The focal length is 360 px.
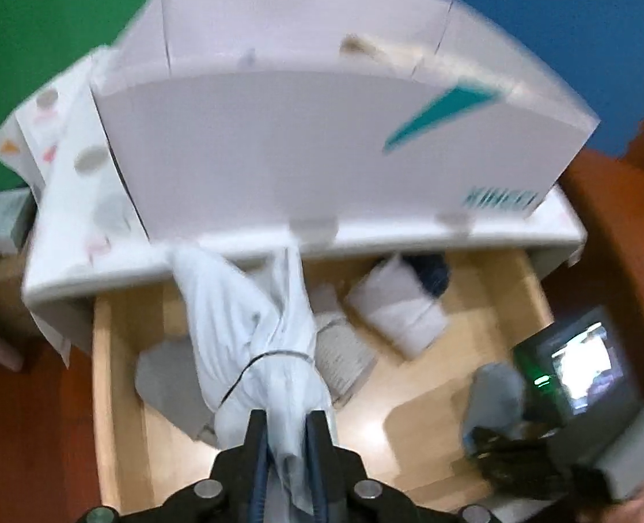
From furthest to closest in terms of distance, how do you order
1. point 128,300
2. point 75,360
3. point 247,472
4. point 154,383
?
point 75,360
point 128,300
point 154,383
point 247,472

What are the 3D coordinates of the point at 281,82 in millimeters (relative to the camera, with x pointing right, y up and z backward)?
(-15, 80, -142)

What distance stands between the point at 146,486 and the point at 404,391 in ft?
0.861

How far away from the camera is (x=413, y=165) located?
203 millimetres

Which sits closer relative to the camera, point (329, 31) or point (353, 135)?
point (353, 135)

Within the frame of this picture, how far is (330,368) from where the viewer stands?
0.930ft

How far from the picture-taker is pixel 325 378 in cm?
28.2

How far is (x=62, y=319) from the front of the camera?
0.225 metres

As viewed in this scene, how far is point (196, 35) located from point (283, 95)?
23.9 cm

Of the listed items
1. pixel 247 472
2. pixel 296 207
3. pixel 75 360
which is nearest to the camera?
pixel 247 472

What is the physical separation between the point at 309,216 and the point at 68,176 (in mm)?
206

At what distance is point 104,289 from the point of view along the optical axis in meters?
0.199

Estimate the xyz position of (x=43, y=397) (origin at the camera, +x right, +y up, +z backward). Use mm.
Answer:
(-573, -255, -524)

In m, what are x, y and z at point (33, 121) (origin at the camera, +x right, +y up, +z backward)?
(-0.363, 0.208, -0.325)

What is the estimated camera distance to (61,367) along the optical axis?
565mm

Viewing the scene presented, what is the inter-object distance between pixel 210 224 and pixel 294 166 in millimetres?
68

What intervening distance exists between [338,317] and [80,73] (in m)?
0.454

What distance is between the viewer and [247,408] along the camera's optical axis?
118mm

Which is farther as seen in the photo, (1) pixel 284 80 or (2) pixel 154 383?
(2) pixel 154 383

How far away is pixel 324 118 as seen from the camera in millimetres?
164

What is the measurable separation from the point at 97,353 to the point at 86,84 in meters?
0.308

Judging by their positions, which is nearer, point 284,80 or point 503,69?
point 284,80

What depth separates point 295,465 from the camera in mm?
103
